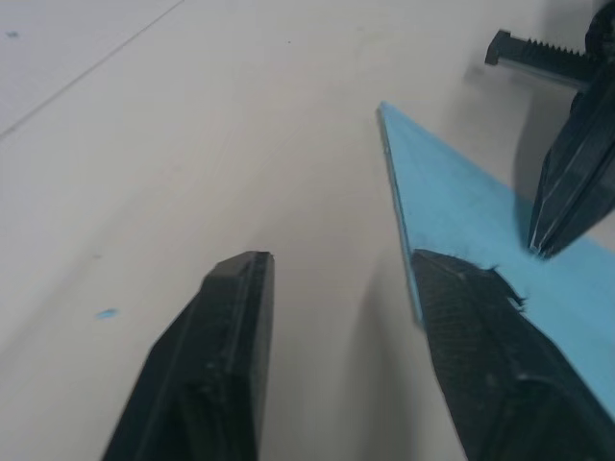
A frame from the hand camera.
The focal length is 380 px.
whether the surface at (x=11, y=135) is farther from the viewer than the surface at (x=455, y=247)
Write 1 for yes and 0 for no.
1

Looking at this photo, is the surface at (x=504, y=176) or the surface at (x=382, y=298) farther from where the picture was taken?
I'd go with the surface at (x=504, y=176).

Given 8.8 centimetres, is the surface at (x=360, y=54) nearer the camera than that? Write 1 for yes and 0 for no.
0

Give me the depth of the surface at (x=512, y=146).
Maybe 16 centimetres.

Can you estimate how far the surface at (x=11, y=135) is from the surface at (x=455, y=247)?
Just about 19 centimetres.

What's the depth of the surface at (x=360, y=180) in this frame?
Around 15 centimetres.

